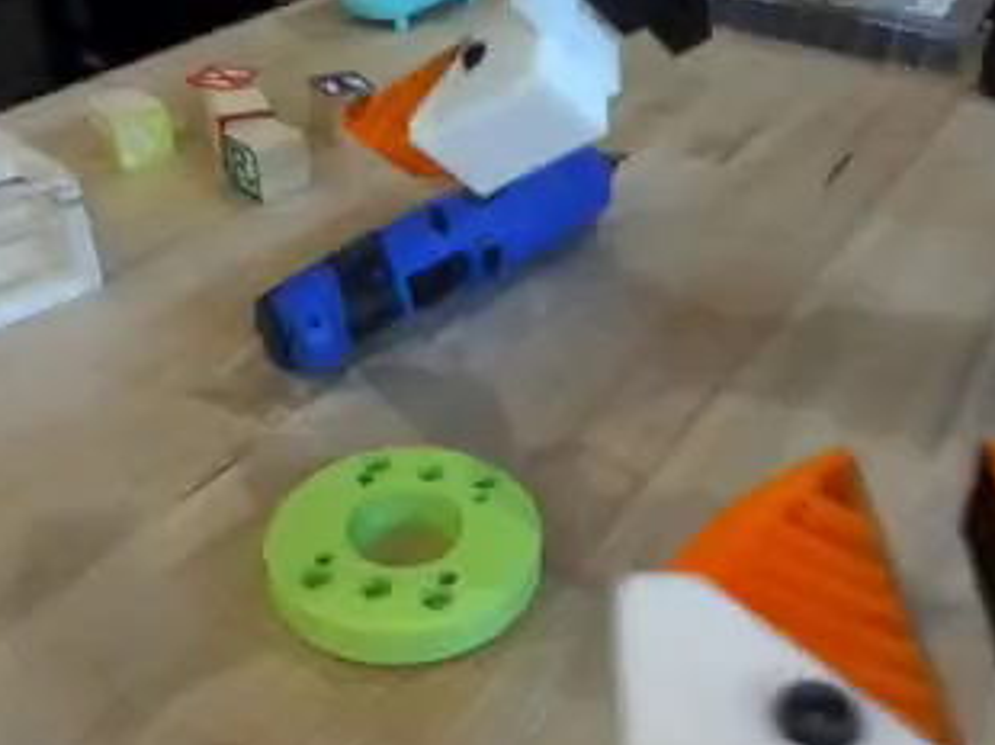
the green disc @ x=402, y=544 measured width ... 8.6 centimetres
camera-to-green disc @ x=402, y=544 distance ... 39.5 centimetres
